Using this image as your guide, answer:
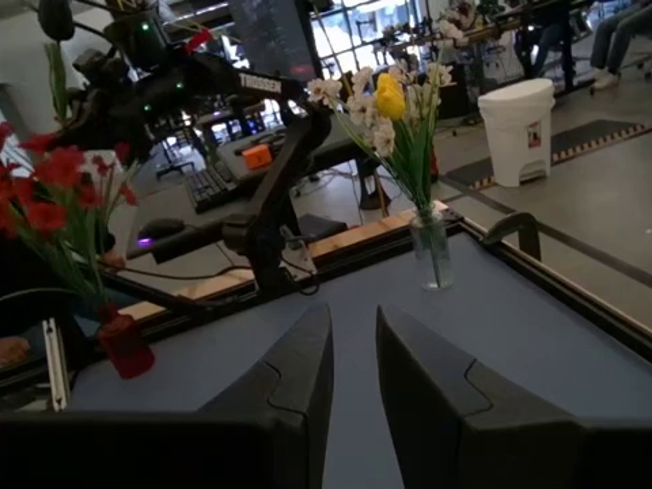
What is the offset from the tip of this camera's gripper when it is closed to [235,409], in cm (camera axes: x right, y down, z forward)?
(-2.0, 0.3, -5.1)

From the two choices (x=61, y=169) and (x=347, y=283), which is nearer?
(x=61, y=169)

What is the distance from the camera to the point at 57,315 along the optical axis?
0.722 meters

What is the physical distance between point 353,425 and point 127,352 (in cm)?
39.3

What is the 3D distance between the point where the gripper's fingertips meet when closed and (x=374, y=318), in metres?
0.570

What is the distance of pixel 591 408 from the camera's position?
0.440 metres

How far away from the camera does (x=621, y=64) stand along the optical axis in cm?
433.3

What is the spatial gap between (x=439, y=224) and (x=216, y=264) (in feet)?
2.099

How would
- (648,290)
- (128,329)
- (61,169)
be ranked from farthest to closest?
(648,290) > (128,329) > (61,169)

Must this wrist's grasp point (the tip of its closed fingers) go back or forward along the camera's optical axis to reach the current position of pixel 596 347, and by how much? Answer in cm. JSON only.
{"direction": "forward", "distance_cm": 39.9}

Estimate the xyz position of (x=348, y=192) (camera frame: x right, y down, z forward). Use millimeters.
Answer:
(175, -415, 3535)

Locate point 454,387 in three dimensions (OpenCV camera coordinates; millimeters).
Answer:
(19, 21, 65)

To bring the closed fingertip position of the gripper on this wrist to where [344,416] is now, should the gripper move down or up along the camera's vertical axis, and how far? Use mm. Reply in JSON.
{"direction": "down", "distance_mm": 181}

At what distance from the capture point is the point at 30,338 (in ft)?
2.590

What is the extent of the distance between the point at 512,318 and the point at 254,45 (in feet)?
3.770

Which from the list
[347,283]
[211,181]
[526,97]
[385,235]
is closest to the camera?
[347,283]

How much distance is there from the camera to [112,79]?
556 mm

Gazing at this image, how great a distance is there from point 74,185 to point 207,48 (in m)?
0.331

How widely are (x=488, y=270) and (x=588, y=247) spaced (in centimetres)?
185.8

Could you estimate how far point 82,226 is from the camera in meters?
0.592

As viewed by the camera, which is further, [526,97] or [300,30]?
[526,97]

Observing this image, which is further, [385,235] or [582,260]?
[582,260]

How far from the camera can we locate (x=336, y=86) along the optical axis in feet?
1.744

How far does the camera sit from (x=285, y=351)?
0.078 meters

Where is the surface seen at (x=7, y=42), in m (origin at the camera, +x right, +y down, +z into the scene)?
(-3.546, -2.242, 4.773)

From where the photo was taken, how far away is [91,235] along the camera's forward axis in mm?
607

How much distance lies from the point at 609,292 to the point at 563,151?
1861 mm
